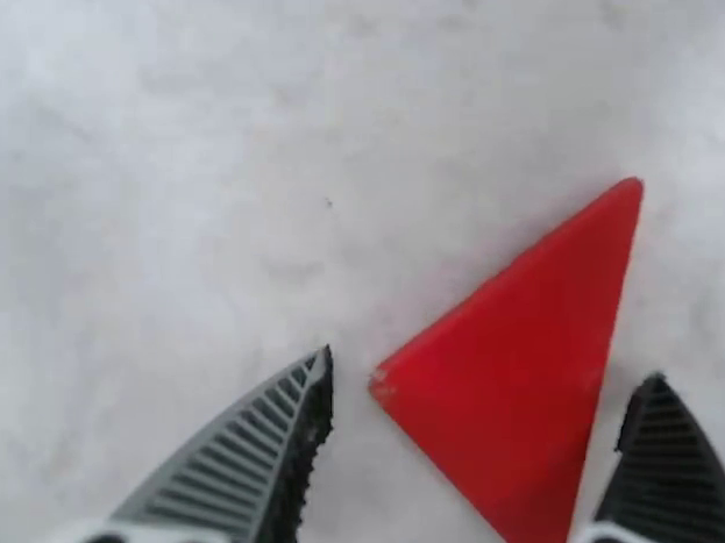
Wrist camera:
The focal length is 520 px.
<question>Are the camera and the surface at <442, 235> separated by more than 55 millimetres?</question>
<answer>Yes</answer>
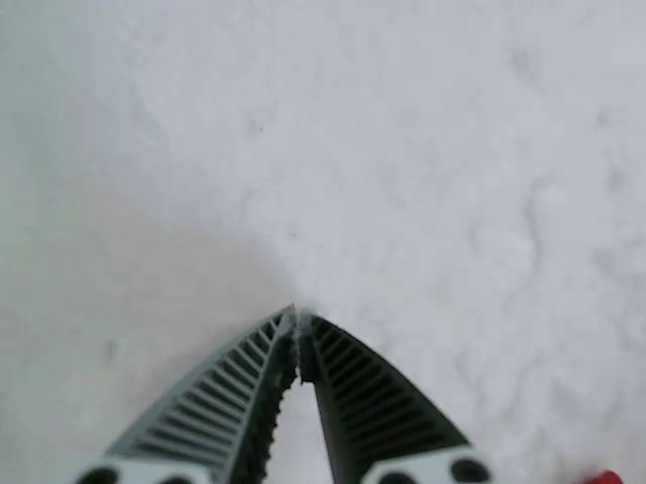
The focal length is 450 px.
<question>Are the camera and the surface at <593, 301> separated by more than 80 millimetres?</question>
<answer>Yes</answer>
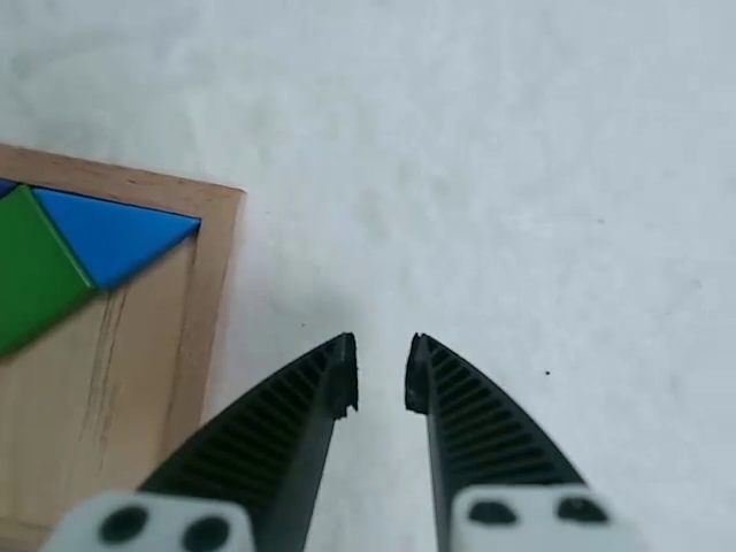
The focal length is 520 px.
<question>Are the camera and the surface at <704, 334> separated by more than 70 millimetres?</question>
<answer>Yes</answer>
